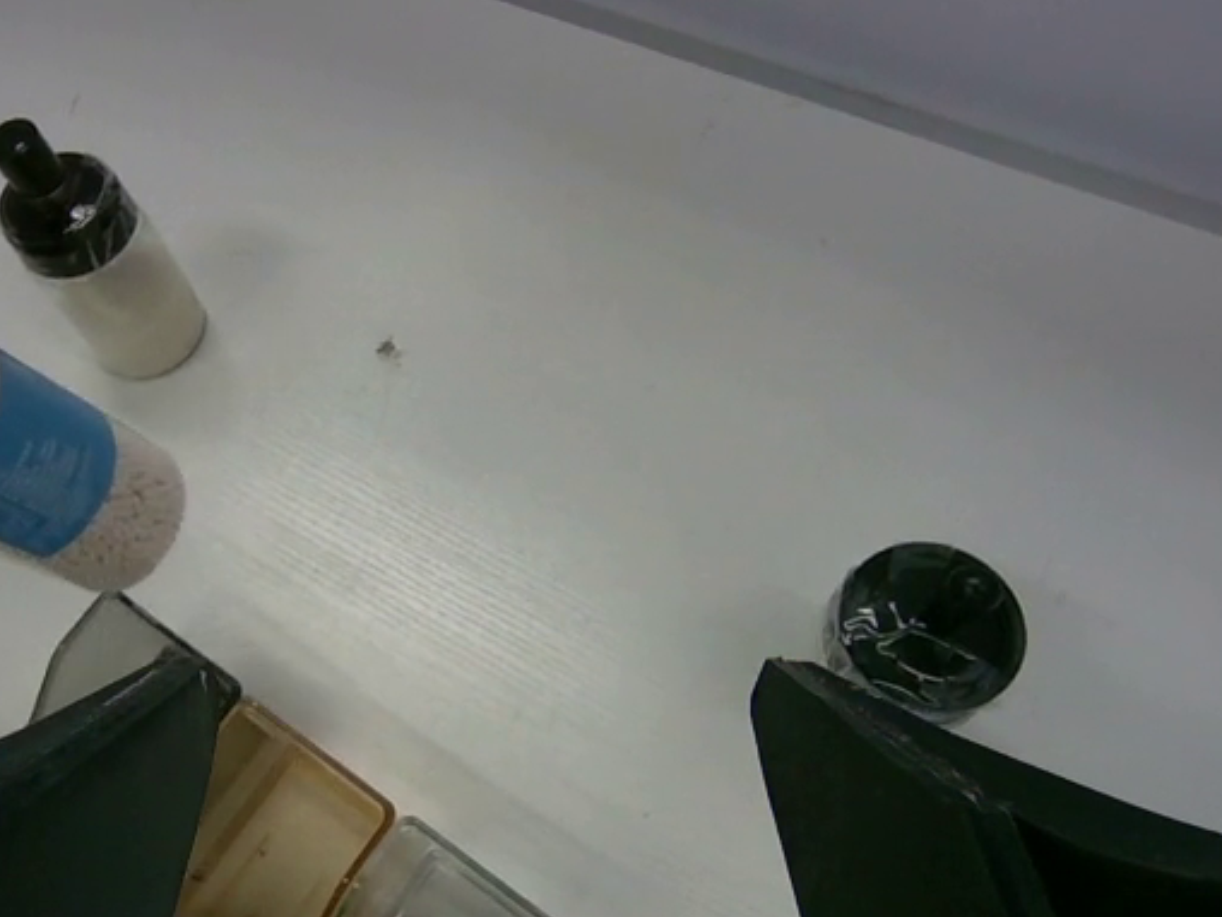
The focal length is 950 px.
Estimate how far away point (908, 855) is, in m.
0.095
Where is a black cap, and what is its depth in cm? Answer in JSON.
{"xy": [68, 215], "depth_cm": 41.9}
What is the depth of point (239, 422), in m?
0.501
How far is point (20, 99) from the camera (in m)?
0.611
